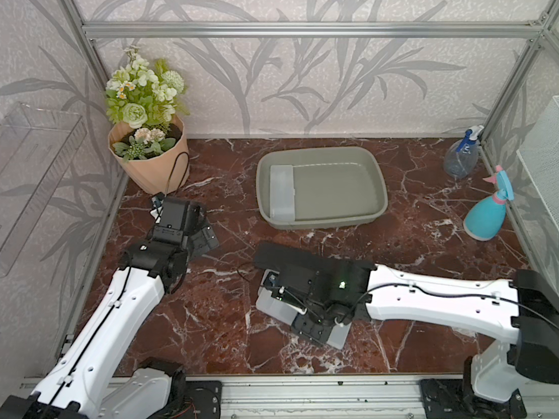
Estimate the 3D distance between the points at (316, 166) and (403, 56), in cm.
40.9
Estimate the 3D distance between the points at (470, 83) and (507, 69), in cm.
10.3
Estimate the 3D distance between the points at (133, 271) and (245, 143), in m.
0.738
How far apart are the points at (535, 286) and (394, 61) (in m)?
0.768
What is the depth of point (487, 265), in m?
0.948
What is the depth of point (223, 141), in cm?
123.1
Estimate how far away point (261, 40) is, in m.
1.013
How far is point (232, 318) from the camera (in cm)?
86.2
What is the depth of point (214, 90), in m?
1.134
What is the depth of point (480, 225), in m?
0.972
